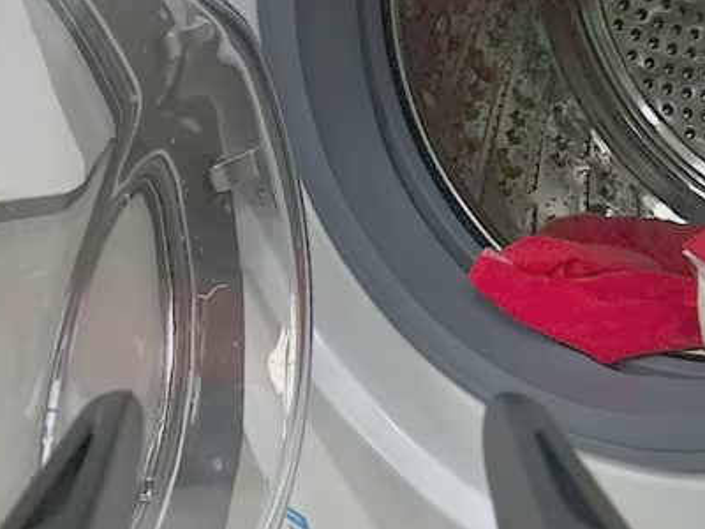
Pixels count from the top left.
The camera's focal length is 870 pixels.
Query: Which one is farther, camera-wise: the spot at pixel (647,152) or the spot at pixel (526,272)?
a: the spot at pixel (647,152)
b: the spot at pixel (526,272)
Result: a
Query: What is the distance between the camera and the spot at pixel (570,187)?
a: 14.0 inches
b: 25.1 inches
c: 7.8 inches
d: 44.8 inches
Result: b
Query: What's the distance from my viewpoint to the spot at pixel (624,254)?
a: 30.1 inches
b: 18.5 inches
Result: b
Query: What's the depth to the spot at pixel (342,217)?
a: 11.5 inches
b: 18.4 inches
Result: b
Query: From the camera's point of view, is the spot at pixel (429,484) more than 25 inches away?
a: No
b: Yes
Result: a
Query: What's the depth to the spot at pixel (684,441)?
a: 31.1 inches
b: 6.6 inches
c: 14.4 inches
Result: c
Query: I'm wondering how far the spot at pixel (526,272) is from the spot at pixel (684,441).
a: 10.9 inches
b: 5.1 inches
Result: b
